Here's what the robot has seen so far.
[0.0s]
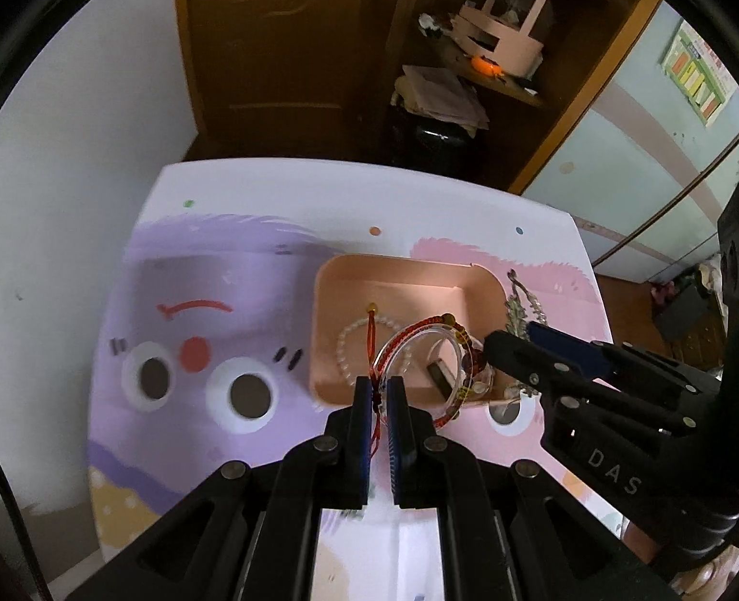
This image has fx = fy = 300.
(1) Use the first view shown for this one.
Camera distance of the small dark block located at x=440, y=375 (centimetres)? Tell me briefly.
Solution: Somewhere near 25 centimeters.
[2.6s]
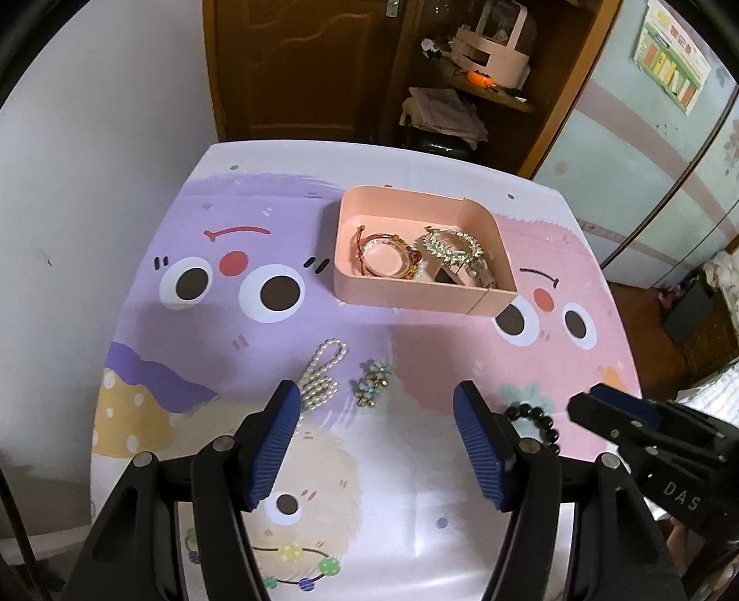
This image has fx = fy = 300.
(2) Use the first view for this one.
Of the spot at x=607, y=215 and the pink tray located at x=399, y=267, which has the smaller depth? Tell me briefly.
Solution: Should be the pink tray located at x=399, y=267.
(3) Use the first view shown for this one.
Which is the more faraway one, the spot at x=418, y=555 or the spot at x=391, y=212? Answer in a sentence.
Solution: The spot at x=391, y=212 is further away.
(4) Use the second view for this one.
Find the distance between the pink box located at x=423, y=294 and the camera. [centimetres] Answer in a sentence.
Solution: I'd estimate 26 centimeters.
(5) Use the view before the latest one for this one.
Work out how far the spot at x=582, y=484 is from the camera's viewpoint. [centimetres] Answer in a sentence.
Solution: I'd estimate 24 centimeters.
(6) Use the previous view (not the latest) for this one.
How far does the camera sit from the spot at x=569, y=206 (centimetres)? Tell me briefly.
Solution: Roughly 85 centimeters from the viewpoint.
